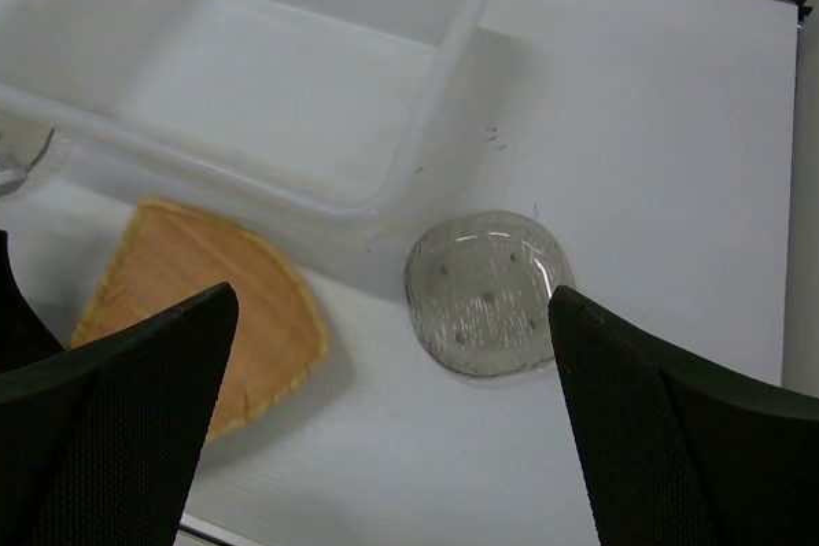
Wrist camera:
<question>Which way, left or right, should the speckled grey plate at pixel [484, 272] be dragged across the image to reach the woven plate at pixel [179, 250]?
A) left
B) right</question>
<answer>A) left</answer>
<question>After a forward step of 480 mm, would the gripper's fingertips sit beyond the speckled grey plate at pixel [484, 272]?
A) No
B) Yes</question>
<answer>B) Yes</answer>
<question>Would the gripper's fingertips be past the woven plate at pixel [179, 250] after a 400 mm push forward?
A) Yes
B) No</question>
<answer>A) Yes</answer>
